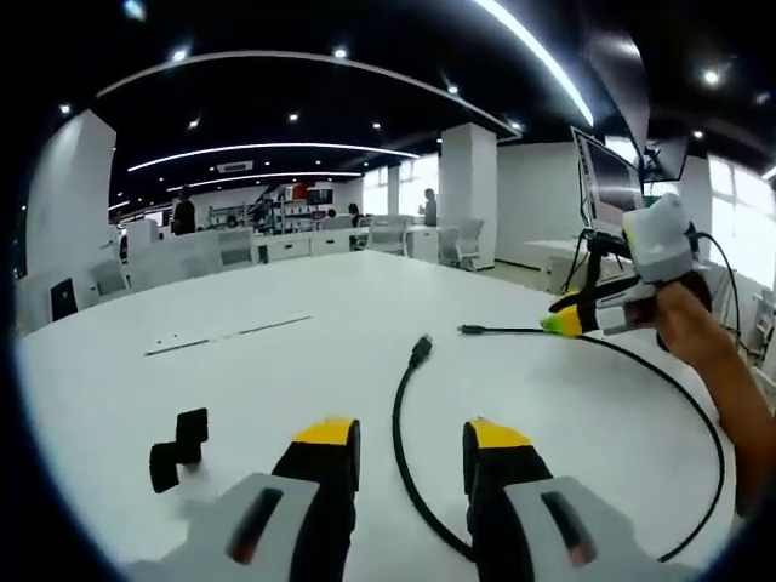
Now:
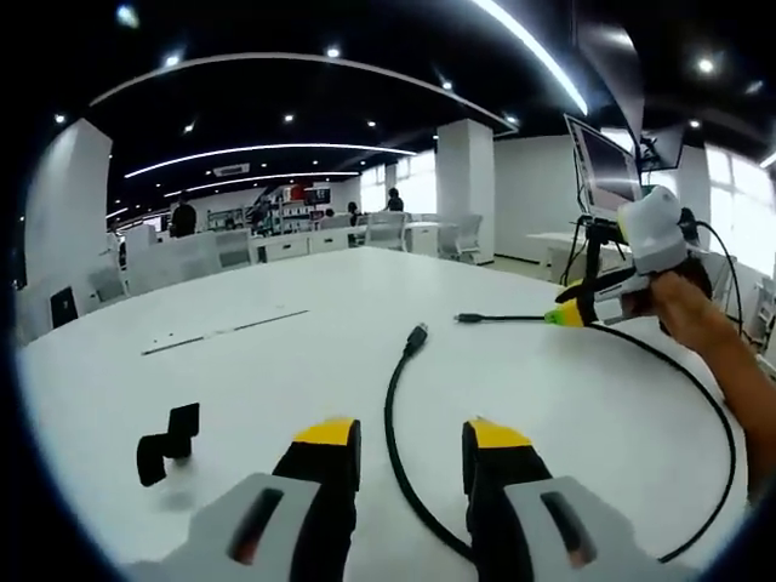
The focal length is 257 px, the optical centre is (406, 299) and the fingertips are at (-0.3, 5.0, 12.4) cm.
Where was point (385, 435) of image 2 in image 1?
[393, 443]
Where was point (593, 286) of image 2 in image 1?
[593, 294]
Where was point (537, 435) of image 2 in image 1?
[537, 439]
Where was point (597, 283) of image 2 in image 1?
[596, 291]
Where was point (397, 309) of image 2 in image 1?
[400, 317]
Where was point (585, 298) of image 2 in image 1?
[585, 305]
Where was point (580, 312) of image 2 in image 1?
[580, 319]
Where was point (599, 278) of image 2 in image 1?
[598, 287]
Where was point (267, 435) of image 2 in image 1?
[272, 440]
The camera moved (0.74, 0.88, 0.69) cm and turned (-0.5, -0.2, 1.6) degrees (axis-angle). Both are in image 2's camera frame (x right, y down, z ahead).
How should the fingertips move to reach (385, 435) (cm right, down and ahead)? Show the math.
Same point in image 1: (393, 443)
Lens distortion: too large to triangulate
Depth by eye: about 14.6 cm
Right of the camera: about -1.4 cm
Down from the camera: about 8.6 cm
Offset = (right, down, depth) - fingertips = (-1.4, 8.6, 14.6) - (-0.3, 5.0, 12.4) = (-1.1, 3.6, 2.2) cm
Is that point where the fingertips would close? no
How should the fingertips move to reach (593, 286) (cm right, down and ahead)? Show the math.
Same point in image 1: (593, 294)
Lens distortion: too large to triangulate
Depth by eye: about 23.6 cm
Right of the camera: about 21.3 cm
Down from the camera: about -1.4 cm
Offset = (right, down, depth) - fingertips = (21.3, -1.4, 23.6) - (-0.3, 5.0, 12.4) = (21.6, -6.4, 11.2) cm
Is that point where the fingertips would close? no
